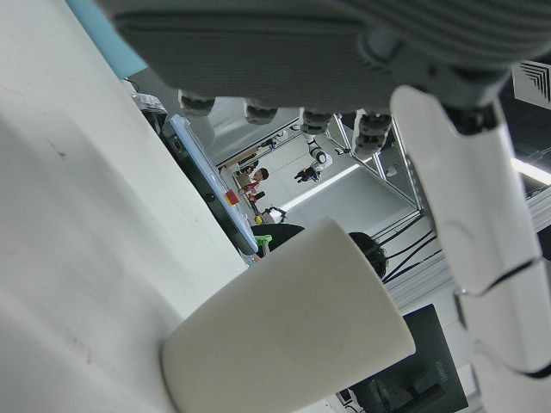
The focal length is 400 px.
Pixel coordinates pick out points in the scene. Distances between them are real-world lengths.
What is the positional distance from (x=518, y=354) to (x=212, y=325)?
0.419 ft

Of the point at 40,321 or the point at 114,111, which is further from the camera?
the point at 114,111

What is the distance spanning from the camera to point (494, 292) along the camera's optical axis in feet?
0.28

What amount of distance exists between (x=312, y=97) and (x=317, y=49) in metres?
0.01

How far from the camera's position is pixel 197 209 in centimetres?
50.6

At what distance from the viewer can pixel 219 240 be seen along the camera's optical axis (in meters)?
0.53

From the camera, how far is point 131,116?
0.44 meters

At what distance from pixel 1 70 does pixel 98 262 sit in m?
0.11

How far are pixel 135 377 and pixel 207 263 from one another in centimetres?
23.4

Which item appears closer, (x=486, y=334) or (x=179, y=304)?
(x=486, y=334)

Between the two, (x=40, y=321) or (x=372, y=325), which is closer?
(x=40, y=321)

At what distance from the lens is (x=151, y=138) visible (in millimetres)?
477

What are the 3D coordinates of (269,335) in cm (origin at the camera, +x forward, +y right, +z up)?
(17.0, -0.3, -5.6)

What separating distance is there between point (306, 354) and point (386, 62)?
12.8cm

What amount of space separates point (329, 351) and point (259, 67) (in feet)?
0.41

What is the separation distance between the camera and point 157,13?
0.07 meters

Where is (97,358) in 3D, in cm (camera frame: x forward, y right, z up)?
(14.6, -6.6, -5.6)

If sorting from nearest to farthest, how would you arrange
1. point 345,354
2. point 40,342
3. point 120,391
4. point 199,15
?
point 199,15 < point 40,342 < point 120,391 < point 345,354

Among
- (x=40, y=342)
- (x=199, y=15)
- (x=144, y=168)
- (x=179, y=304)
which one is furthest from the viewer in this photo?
(x=144, y=168)

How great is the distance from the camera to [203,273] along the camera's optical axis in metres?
0.36

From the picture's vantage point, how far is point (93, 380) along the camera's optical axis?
0.14 metres

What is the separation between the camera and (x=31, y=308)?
12.7cm

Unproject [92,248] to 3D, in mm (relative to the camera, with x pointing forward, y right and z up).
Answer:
(188, -87, -21)
